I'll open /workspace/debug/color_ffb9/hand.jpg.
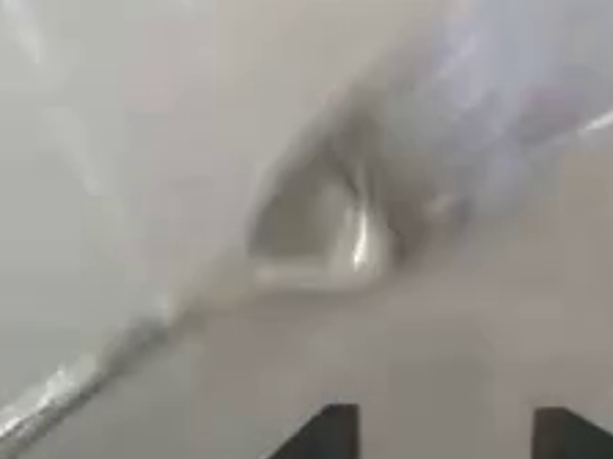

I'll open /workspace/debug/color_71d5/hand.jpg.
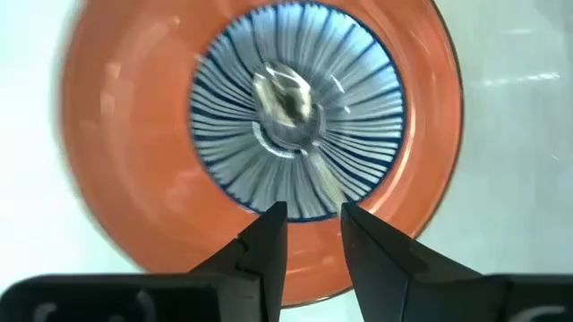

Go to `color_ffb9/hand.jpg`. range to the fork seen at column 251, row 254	16 cm
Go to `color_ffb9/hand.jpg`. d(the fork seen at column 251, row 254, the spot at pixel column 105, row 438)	4 cm
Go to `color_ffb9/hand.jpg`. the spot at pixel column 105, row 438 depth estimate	15 cm
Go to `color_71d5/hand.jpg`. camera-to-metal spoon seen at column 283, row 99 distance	20 cm
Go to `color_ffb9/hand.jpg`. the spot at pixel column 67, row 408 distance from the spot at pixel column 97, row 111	5 cm
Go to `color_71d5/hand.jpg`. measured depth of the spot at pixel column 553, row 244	25 cm
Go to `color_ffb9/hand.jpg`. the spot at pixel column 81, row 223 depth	16 cm
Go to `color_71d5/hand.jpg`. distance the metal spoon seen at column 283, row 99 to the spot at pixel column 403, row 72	9 cm
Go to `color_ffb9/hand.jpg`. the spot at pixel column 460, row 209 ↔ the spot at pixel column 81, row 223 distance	7 cm
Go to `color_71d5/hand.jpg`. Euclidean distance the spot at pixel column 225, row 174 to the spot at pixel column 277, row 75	8 cm
